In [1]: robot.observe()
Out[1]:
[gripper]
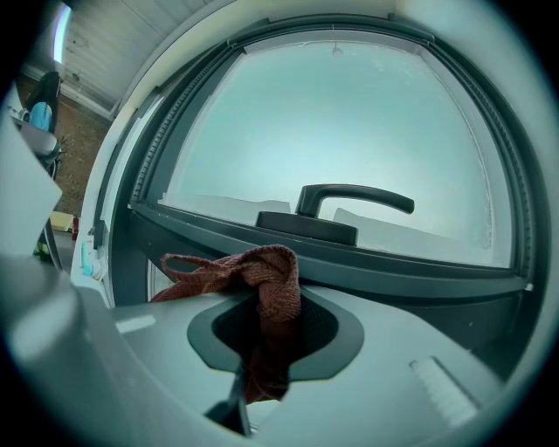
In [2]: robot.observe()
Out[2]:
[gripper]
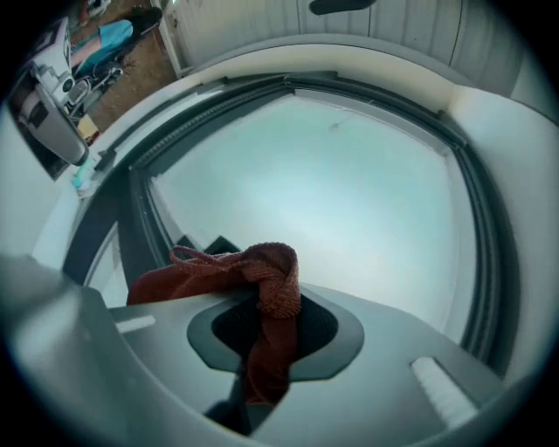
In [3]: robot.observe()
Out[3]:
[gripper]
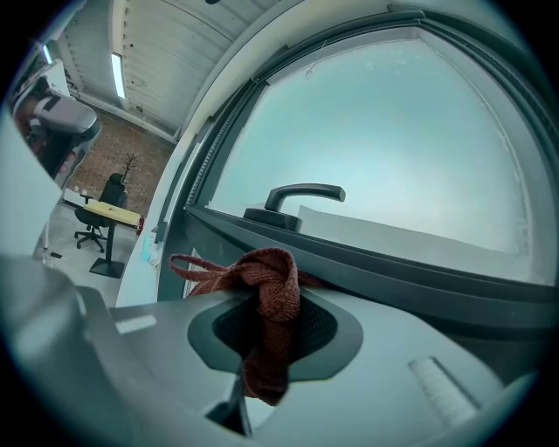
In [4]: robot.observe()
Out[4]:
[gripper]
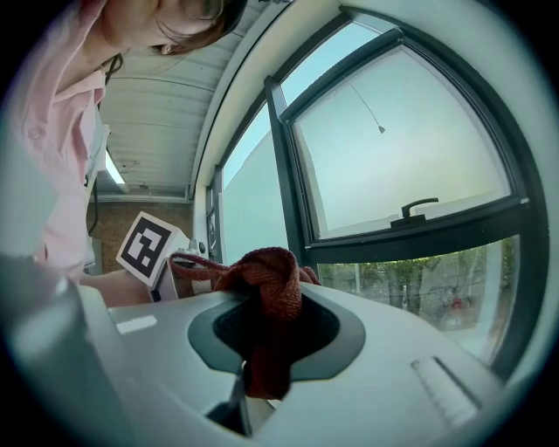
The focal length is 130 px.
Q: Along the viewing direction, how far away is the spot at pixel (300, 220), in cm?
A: It's 62.6 centimetres away.
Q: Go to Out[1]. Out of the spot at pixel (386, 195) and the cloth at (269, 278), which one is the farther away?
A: The spot at pixel (386, 195), it's more distant.
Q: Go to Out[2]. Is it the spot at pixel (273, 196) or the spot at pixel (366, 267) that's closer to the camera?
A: The spot at pixel (366, 267) is nearer the lens.
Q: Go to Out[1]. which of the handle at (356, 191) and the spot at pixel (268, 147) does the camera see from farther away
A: Probably the spot at pixel (268, 147).
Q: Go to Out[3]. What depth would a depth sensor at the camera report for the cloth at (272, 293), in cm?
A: I'd say 8.2 centimetres.
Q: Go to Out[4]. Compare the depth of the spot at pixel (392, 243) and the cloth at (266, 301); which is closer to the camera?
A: The closer one is the cloth at (266, 301).
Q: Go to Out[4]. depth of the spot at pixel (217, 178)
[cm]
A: Maybe 200.3 centimetres.
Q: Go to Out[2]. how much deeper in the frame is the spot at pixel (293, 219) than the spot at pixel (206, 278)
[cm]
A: By about 12.1 centimetres.
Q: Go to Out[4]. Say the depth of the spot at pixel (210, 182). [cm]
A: It's 251.8 centimetres away.
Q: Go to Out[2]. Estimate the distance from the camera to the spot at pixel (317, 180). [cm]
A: About 23.8 centimetres.
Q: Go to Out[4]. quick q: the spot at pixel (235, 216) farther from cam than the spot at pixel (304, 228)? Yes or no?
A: yes
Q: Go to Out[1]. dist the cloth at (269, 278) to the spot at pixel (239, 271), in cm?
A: Roughly 2.1 centimetres.
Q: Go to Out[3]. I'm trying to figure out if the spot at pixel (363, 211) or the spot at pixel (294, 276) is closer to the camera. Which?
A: It's the spot at pixel (294, 276).
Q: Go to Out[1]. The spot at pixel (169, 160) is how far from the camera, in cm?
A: The spot at pixel (169, 160) sits about 28.6 centimetres away.
